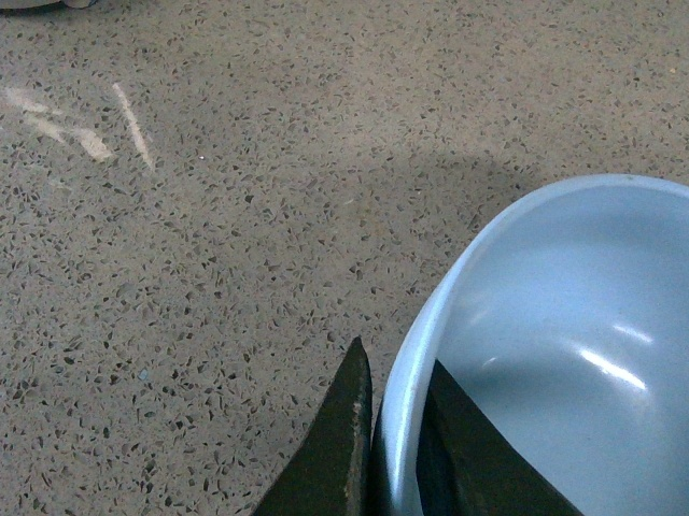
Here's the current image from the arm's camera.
1. Checking: how far is the point at (x=420, y=456) from my camera right now?
Options: 84 millimeters | 132 millimeters | 206 millimeters
84 millimeters
2. Checking: how far is the point at (x=473, y=115) from my camera right now?
Options: 377 millimeters | 171 millimeters | 254 millimeters
171 millimeters
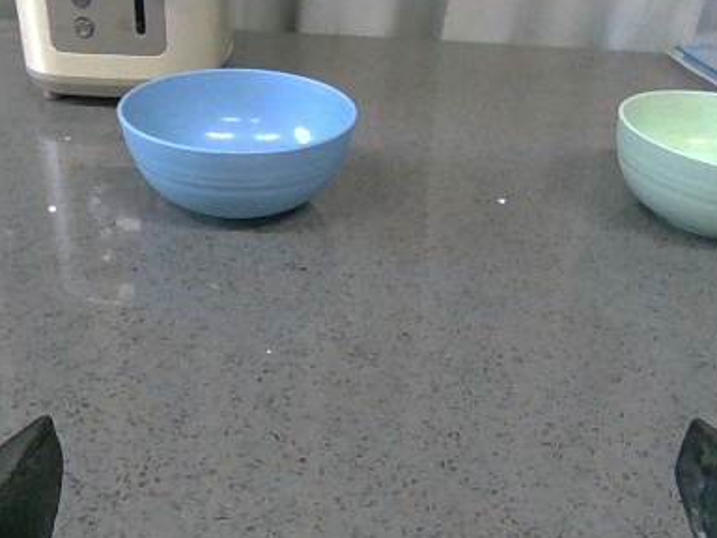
3. Checking: how far is the point at (x=435, y=467) from my camera right now?
Options: 269 millimeters | 107 millimeters | 169 millimeters | 67 millimeters
269 millimeters
4. Checking: how far is the point at (x=239, y=210) from my camera right now?
Options: 237 millimeters | 143 millimeters | 395 millimeters | 657 millimeters
395 millimeters
